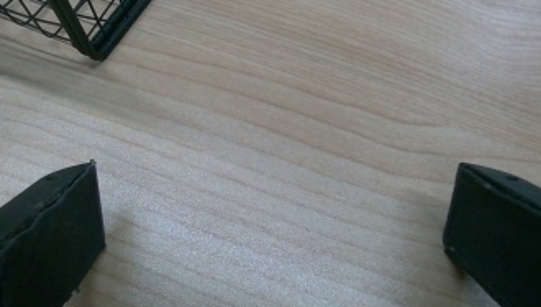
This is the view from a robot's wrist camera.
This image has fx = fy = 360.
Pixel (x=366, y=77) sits 0.123 metres from the camera.
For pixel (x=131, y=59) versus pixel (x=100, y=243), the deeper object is pixel (x=131, y=59).
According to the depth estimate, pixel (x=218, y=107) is 0.114 metres from the camera.
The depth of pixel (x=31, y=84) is 0.113 metres.
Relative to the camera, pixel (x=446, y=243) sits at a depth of 0.097 metres.
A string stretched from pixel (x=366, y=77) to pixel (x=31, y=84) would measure 0.113 metres.
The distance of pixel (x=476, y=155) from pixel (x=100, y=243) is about 0.110 metres.
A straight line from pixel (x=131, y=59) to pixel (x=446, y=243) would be 0.112 metres long.
